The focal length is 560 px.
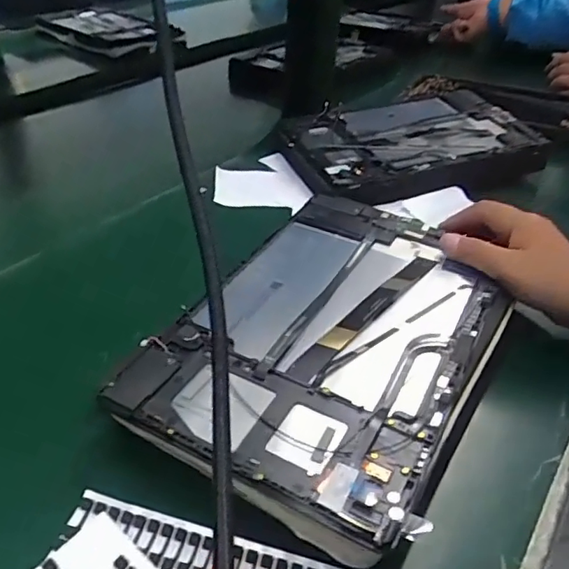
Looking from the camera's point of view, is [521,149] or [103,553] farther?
[521,149]

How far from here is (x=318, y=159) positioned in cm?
53.1

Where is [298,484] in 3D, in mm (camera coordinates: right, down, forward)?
(6, 84, 232)

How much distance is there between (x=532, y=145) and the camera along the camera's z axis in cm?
55.4

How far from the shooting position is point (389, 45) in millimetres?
985

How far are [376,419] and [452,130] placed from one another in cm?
41.8

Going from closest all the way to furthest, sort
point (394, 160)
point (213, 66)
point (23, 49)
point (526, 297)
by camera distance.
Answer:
point (526, 297), point (394, 160), point (213, 66), point (23, 49)

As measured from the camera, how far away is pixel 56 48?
0.966 metres

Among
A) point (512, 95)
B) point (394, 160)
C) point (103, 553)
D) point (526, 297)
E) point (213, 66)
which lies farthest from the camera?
point (213, 66)

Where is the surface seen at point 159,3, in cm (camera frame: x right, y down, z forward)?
(-5.0, -11.3, 22.4)

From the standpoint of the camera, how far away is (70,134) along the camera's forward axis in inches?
29.57

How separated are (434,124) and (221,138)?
0.466m

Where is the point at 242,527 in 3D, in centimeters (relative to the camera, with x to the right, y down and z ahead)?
(-1.9, 11.1, 25.4)

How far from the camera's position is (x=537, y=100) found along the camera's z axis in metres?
0.753

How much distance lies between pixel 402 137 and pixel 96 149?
435mm

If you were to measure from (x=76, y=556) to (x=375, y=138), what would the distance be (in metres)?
0.462

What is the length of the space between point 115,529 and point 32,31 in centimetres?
97.7

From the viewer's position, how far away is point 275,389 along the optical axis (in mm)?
275

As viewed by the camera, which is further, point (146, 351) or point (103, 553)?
point (146, 351)

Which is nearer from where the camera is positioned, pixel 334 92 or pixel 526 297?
pixel 526 297

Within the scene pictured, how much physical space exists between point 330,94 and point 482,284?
584mm

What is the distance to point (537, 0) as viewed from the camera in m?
0.915

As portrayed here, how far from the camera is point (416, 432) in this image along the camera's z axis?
0.839ft
